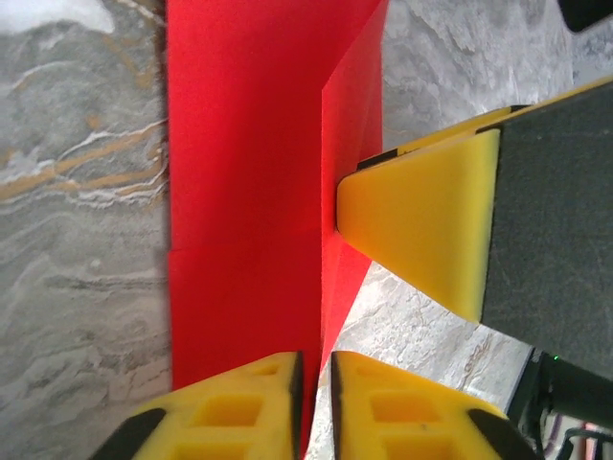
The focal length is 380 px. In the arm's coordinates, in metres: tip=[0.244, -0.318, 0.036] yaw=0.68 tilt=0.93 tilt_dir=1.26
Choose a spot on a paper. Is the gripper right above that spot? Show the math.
Paper: at (244, 163)
Where the gripper would land: (263, 354)
Gap right in the image ≈ -0.006 m
Gap up in the image ≈ 0.053 m
Image right, in the arm's axes = (cos(yaw), sin(yaw)) = (cos(0.68), sin(0.68)) = (0.778, 0.629)
Image up, in the arm's axes = (-sin(yaw), cos(yaw)) = (-0.629, 0.778)
Move = gap right * image right + gap up * image up = -0.006 * (0.778, 0.629) + 0.053 * (-0.629, 0.778) = (-0.038, 0.037) m
Target = tip + move = (0.244, -0.318) + (-0.038, 0.037) = (0.206, -0.281) m
Length of the move = sqrt((-0.038)^2 + 0.037^2) = 0.053 m
Lined up (within 0.02 m)? 0.053 >= 0.02, so no
